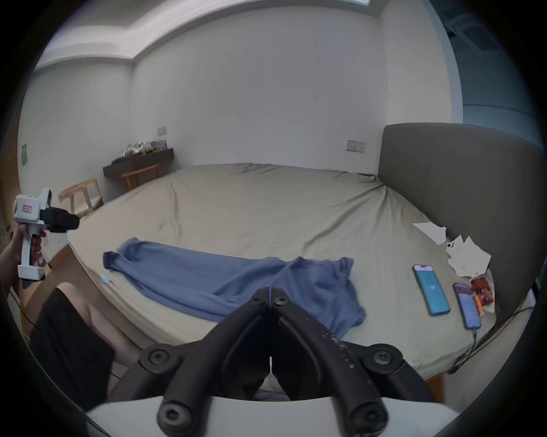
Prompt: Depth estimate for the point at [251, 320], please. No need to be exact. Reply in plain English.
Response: Roughly 7cm from the viewpoint.

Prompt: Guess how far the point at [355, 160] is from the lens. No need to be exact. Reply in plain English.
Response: That's 131cm.

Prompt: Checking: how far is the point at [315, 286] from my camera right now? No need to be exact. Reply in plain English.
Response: Depth: 26cm.

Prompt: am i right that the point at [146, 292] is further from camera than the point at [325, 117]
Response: no

